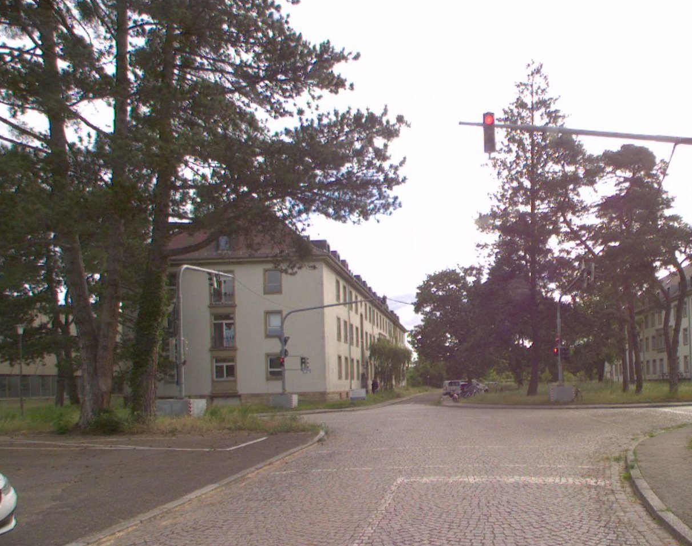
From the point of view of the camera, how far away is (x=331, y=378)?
47.2m

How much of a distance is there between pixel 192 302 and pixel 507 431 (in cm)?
3748

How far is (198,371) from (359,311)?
2001cm

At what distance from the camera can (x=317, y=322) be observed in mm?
46707

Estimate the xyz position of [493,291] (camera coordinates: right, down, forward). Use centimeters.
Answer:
(1017, 113, 3750)

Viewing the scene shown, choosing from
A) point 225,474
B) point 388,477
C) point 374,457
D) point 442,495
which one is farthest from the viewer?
point 374,457

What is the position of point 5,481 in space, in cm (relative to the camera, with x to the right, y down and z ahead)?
(-335, 210, 608)

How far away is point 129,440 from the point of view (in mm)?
16488

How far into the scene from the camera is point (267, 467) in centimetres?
1138

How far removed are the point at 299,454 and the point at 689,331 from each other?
66.2m

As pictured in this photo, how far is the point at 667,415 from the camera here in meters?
19.6

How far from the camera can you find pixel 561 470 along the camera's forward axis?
8.62 m

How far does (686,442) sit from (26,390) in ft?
255

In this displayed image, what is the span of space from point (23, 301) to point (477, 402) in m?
29.8

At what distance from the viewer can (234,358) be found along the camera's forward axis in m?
47.7

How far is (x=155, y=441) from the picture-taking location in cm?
1639

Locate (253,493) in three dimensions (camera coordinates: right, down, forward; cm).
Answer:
(-138, 326, 835)

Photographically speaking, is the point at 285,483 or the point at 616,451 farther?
the point at 616,451

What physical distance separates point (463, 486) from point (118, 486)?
5.54 meters

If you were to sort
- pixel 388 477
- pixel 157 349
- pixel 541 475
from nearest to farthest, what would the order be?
pixel 541 475 < pixel 388 477 < pixel 157 349

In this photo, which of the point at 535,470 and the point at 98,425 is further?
the point at 98,425

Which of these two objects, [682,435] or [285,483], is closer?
[285,483]

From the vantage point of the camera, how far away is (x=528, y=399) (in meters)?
33.3
